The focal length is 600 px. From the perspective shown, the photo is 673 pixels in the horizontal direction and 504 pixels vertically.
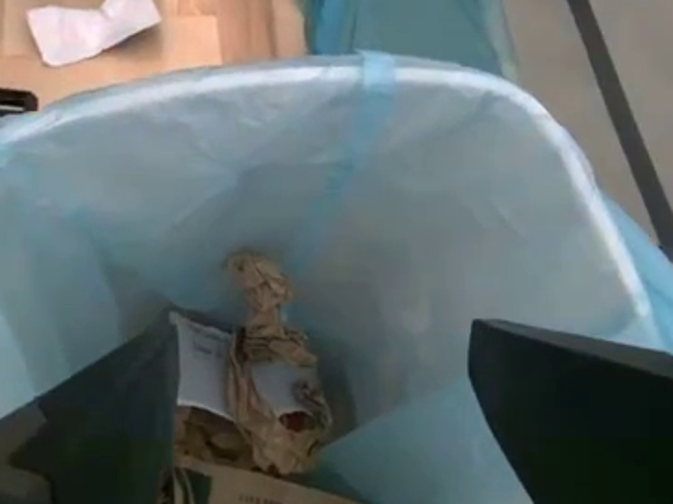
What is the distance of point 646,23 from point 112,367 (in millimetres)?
2123

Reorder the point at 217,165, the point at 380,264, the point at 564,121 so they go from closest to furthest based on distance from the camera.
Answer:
the point at 217,165 → the point at 380,264 → the point at 564,121

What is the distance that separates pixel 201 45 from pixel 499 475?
43.9 centimetres

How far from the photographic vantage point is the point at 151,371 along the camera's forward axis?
3.42 inches

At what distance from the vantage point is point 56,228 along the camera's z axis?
6.23 inches

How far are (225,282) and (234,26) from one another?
0.33 m

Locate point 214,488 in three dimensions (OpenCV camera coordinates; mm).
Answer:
(-57, 110, 276)

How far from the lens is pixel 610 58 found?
1.77 metres

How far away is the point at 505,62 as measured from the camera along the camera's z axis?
1.787ft

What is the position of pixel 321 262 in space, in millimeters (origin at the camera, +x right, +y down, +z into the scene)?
(-8, 4, 270)

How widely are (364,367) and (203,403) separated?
82 mm

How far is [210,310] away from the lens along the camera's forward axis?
0.29 m

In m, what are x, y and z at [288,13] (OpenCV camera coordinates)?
(-0.046, -0.219, 0.546)

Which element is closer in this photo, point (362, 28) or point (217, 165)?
point (217, 165)

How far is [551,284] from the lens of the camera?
0.19 meters

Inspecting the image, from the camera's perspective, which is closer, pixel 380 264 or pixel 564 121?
pixel 380 264

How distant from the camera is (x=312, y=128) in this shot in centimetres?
18.1

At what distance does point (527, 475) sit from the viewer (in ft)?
0.30

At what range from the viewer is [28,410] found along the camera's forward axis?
7.1 centimetres

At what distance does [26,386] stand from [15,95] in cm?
29.6

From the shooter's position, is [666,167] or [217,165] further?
[666,167]

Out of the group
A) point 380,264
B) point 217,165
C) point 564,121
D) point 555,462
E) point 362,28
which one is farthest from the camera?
point 564,121

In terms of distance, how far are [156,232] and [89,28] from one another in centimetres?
37.4
